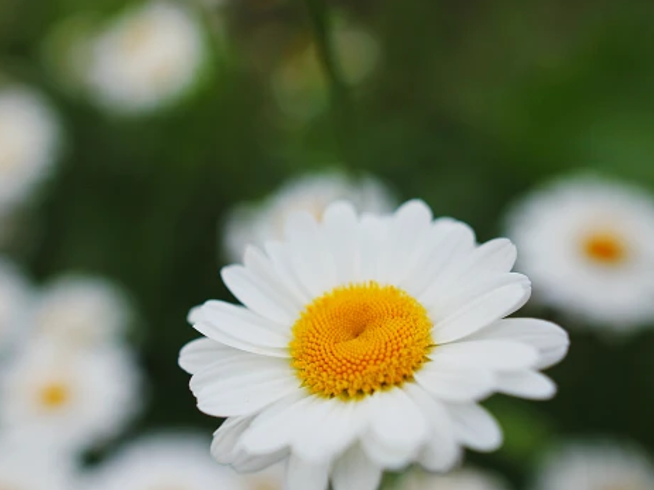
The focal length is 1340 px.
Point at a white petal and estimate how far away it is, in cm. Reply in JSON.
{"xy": [483, 309], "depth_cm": 16.8}
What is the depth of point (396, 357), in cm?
17.3
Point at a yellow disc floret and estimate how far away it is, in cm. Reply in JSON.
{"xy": [359, 341], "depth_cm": 17.4}
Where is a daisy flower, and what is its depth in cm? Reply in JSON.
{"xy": [365, 350], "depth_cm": 17.2}
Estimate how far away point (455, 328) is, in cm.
17.2
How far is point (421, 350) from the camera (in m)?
0.174
